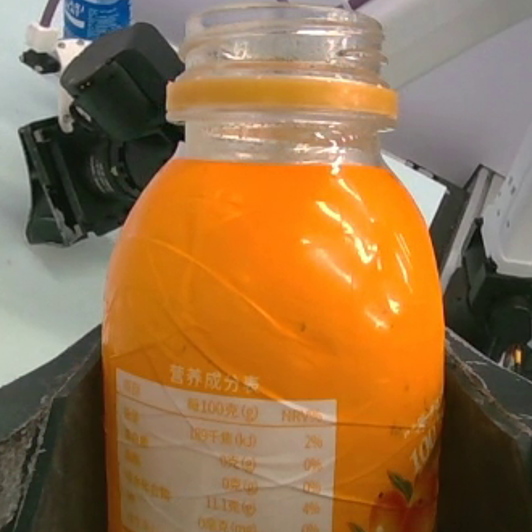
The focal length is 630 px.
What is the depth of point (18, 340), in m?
0.509
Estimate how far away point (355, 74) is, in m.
0.099
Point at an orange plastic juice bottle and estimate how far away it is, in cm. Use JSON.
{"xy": [271, 336], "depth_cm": 8.6}
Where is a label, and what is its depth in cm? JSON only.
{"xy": [89, 18], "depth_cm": 57.9}
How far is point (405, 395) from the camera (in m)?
0.093
